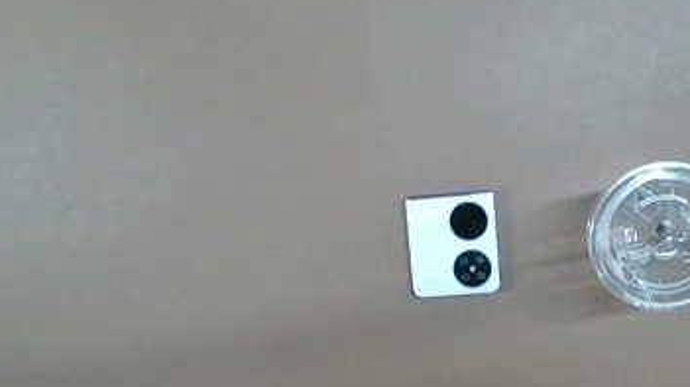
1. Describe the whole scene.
A plain brownish-grey surface fills the view, and most of it is empty. A small, pale, squarish folded phone with two black circles on it lies right of centre. A clear round cup or container is partly cut off at the right edge.
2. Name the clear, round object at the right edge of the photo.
A clear plastic cup or container
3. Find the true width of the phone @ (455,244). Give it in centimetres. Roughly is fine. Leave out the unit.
8
